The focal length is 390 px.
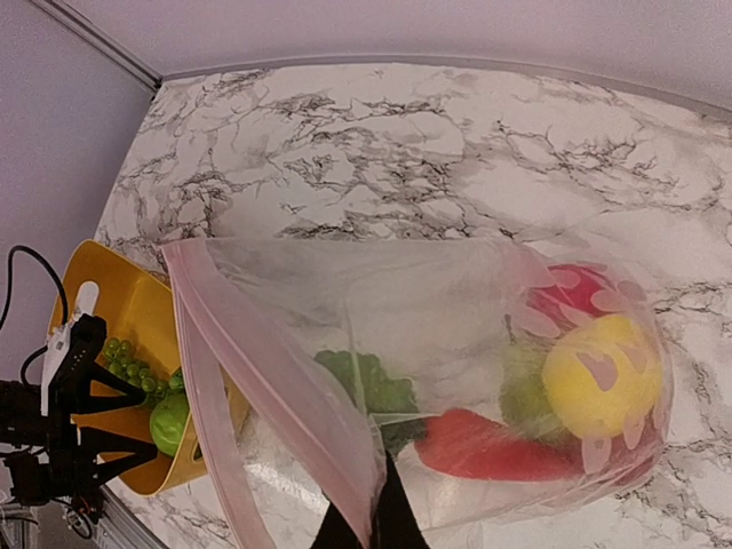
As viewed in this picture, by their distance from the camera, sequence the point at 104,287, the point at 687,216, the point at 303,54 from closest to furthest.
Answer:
1. the point at 687,216
2. the point at 104,287
3. the point at 303,54

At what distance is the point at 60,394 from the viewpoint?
259 mm

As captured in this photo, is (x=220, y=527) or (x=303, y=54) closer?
(x=220, y=527)

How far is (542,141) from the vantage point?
352 mm

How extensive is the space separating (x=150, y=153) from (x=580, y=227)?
65.5cm

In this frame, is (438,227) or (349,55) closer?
(438,227)

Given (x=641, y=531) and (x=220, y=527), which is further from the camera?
(x=220, y=527)

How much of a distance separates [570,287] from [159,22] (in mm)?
699

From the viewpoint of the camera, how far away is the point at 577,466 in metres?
0.248

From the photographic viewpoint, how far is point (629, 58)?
30.9 cm

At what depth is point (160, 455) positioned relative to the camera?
37.3cm

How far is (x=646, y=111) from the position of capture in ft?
1.024

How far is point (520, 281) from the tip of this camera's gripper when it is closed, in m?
0.275

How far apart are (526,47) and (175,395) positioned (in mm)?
548

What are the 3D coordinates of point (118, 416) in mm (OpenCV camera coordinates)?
(-299, 183, 411)

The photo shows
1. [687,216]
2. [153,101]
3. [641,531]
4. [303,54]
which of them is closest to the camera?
[641,531]

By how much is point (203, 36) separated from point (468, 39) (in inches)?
16.56

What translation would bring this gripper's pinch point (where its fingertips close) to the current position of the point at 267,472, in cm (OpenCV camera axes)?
(-9.7, 16.4, 28.5)

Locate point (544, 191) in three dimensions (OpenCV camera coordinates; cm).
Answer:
(17.9, -7.6, 34.1)

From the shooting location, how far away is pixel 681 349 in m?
0.259

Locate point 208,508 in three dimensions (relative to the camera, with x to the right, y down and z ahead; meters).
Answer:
(-0.180, 0.289, 0.398)

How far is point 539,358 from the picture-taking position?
0.916 feet

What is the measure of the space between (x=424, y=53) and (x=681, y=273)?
0.387 m

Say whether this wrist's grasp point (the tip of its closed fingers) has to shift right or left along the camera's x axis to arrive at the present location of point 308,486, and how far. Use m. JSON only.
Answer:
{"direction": "left", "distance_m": 0.050}

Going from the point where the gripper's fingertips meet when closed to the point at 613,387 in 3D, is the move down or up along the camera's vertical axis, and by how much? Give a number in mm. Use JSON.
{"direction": "down", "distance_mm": 34}

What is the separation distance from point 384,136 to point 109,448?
1.357ft

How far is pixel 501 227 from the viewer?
1.150 feet
